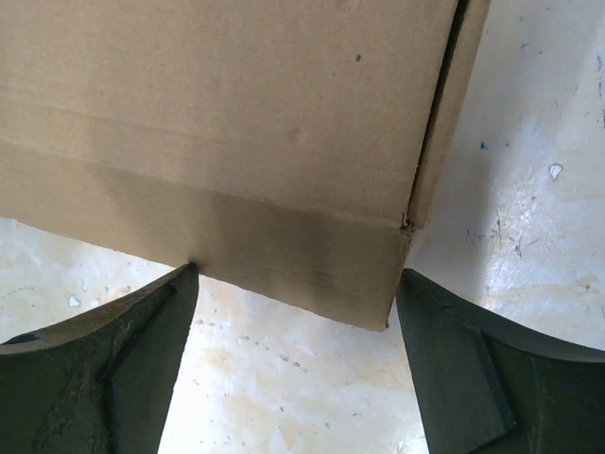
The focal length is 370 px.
Straight-line range from the fingertips to the cardboard at 154,128: 76 millimeters.
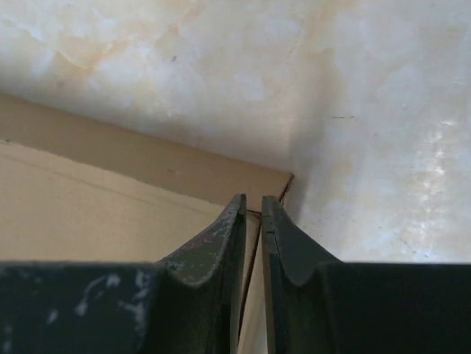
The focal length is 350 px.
Straight-line range from the fingertips to the box at 72,187: 100 millimeters.
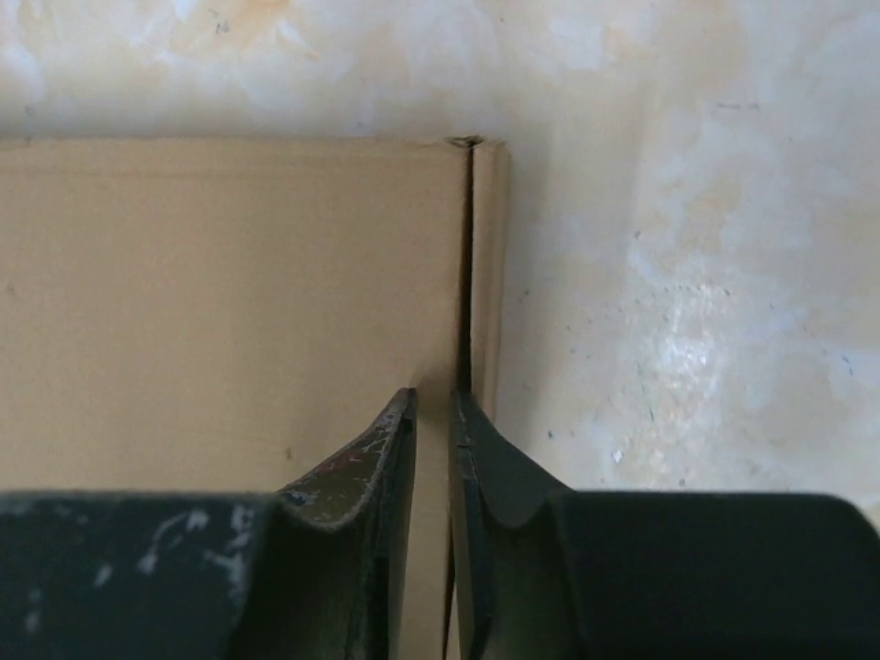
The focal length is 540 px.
Straight-line range from the fingertips to the cardboard at 217,303: 73 millimeters.
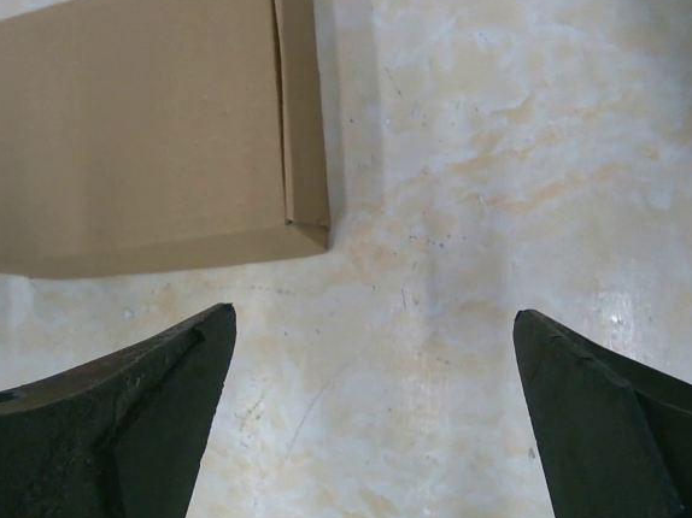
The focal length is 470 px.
Straight-line range from the fingertips to the cardboard at 159,145: 220 millimeters.
